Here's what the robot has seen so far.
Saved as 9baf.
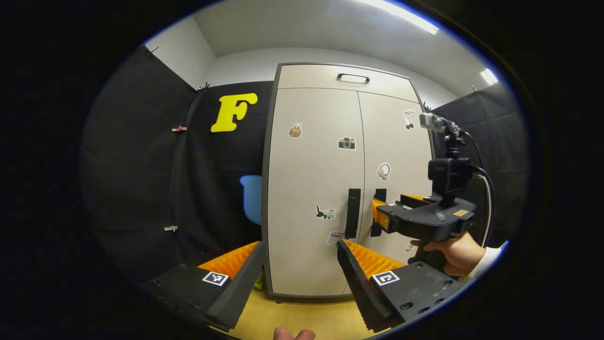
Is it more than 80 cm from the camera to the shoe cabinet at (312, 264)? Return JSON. {"answer": false}
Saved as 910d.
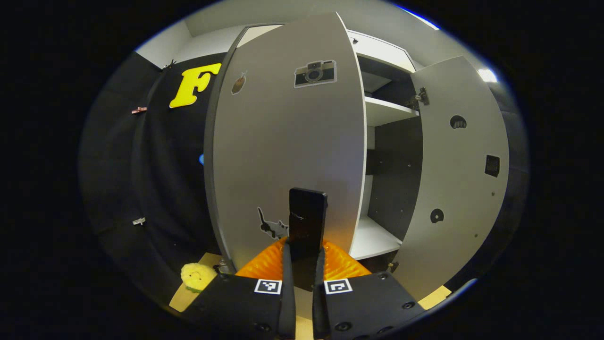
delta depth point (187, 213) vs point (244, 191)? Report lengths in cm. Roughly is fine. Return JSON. {"answer_cm": 3}
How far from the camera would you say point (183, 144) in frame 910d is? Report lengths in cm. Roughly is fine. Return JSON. {"answer_cm": 17}
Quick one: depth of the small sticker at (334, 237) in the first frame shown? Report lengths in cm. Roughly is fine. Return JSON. {"answer_cm": 37}
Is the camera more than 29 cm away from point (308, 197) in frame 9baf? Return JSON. {"answer": true}
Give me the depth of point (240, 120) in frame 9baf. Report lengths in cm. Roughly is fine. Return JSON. {"answer_cm": 80}
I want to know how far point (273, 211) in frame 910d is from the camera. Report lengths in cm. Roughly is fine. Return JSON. {"answer_cm": 15}
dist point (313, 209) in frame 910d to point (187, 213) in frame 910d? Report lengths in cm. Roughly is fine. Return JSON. {"answer_cm": 21}
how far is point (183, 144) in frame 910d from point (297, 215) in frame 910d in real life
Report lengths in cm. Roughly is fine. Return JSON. {"answer_cm": 20}
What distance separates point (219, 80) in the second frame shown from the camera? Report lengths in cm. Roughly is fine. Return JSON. {"answer_cm": 15}
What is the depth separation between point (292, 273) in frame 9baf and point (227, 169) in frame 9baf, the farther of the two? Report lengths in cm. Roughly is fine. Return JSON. {"answer_cm": 41}
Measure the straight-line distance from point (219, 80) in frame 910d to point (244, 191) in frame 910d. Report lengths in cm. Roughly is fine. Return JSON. {"answer_cm": 18}
